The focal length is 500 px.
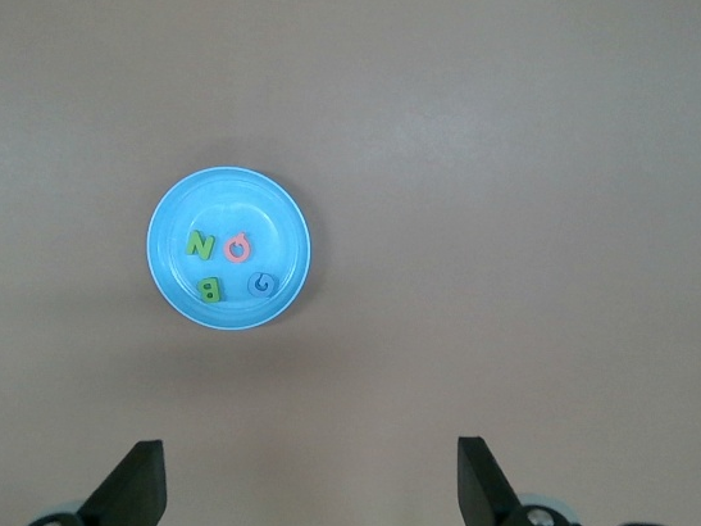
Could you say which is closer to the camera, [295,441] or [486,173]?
[486,173]

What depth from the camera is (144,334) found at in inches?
25.02

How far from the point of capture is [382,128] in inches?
23.80

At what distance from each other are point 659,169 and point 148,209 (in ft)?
2.083

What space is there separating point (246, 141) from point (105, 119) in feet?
0.576

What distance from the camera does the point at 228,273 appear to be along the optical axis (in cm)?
62.1

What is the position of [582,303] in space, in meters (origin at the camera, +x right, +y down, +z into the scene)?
(0.295, 0.051, 0.632)

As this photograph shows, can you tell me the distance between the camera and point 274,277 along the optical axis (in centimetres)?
61.8

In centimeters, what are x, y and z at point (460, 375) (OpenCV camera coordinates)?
(14.3, 14.5, 64.3)

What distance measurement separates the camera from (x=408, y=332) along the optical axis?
63.6 cm

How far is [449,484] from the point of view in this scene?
66.3cm

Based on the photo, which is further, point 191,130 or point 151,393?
point 151,393

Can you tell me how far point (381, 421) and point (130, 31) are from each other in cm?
57.7

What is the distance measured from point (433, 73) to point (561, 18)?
0.163 m

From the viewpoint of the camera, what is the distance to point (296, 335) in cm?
63.6

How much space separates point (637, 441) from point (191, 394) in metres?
0.593

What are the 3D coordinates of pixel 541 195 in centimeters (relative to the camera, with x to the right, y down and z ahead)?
(23.6, -8.3, 61.5)

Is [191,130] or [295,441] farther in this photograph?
[295,441]

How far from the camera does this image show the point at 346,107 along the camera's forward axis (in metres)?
0.601

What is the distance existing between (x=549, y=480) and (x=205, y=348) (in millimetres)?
489

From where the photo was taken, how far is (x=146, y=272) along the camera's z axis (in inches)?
24.63
